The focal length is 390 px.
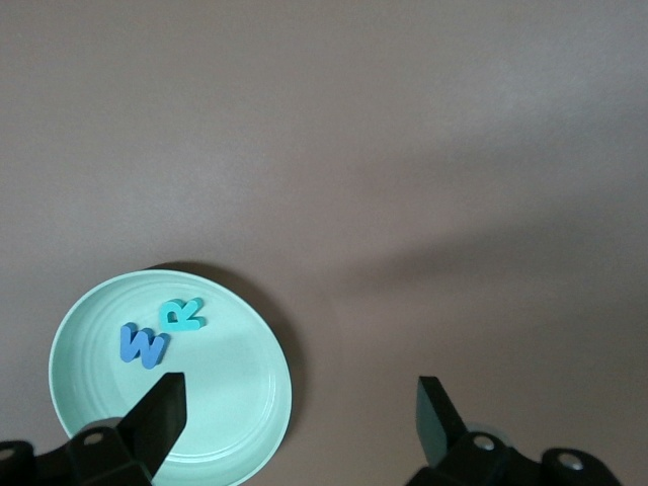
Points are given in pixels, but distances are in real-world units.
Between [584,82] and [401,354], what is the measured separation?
24.7 cm

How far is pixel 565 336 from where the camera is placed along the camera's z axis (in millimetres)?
315

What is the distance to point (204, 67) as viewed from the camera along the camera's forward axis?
294mm

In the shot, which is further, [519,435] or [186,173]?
[519,435]

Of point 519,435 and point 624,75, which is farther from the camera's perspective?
point 519,435

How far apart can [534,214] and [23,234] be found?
414mm

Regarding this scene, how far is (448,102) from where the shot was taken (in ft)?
0.948

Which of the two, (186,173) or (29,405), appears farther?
(29,405)

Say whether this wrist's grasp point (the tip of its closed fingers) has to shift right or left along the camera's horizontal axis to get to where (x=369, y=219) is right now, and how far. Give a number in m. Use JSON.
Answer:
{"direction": "right", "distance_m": 0.043}

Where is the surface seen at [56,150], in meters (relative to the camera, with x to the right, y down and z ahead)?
(-0.217, -0.078, 0.312)

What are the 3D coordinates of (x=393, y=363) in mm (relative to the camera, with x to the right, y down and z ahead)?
(55, 97, 327)

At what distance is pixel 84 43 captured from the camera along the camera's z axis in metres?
0.296

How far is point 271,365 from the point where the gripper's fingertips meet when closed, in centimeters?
16.8

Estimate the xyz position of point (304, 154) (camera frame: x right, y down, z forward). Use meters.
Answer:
(-0.018, -0.071, 0.302)

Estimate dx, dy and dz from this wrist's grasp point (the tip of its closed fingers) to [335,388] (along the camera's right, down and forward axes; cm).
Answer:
(1.8, 5.8, 17.0)

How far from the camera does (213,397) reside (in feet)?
1.108

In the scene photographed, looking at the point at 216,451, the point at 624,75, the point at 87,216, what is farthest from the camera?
the point at 216,451

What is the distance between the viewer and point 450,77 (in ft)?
0.938

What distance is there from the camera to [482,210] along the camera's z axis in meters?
0.301

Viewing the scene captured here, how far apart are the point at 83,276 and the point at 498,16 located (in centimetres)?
38.3

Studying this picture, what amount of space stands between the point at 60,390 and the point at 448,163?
0.365 m

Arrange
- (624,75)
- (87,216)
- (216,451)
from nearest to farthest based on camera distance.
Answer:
(624,75), (87,216), (216,451)

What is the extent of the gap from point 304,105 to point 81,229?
0.209 meters

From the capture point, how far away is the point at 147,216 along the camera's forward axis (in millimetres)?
317

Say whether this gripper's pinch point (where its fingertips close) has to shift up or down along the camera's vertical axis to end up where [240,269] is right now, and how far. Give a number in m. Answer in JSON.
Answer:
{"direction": "up", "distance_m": 0.044}

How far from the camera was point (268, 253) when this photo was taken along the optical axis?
1.039 feet

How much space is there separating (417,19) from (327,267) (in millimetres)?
195
